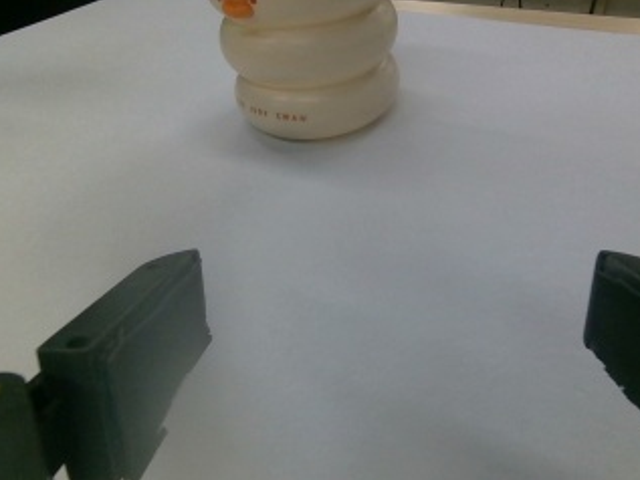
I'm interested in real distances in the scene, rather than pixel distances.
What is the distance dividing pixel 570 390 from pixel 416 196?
0.110 meters

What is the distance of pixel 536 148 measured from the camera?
22.6 cm

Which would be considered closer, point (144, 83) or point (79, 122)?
point (79, 122)

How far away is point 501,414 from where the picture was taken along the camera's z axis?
131mm

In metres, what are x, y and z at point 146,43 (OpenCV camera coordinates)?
(-0.166, -0.190, 0.435)

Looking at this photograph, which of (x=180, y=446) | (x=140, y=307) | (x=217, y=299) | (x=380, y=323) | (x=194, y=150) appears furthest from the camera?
(x=194, y=150)

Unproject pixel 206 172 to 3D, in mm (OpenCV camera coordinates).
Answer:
(-63, -38, 253)

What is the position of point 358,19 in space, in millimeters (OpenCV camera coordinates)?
(20, -112, 220)

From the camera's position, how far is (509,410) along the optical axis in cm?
13.1

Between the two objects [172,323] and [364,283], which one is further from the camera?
[364,283]

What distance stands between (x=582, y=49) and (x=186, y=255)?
335mm

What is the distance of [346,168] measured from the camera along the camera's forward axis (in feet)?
0.779

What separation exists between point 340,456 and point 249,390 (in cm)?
3.9

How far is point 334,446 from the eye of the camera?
13.3 cm

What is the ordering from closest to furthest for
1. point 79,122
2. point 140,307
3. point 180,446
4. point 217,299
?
1. point 140,307
2. point 180,446
3. point 217,299
4. point 79,122

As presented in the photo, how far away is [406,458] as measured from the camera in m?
0.127

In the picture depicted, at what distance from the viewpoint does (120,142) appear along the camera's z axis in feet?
0.965

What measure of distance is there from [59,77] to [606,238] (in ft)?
1.424

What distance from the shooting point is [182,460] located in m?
0.137

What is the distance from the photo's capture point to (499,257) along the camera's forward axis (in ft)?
0.578

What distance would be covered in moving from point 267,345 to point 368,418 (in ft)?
0.152

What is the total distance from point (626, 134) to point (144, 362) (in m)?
0.257

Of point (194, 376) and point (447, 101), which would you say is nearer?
point (194, 376)
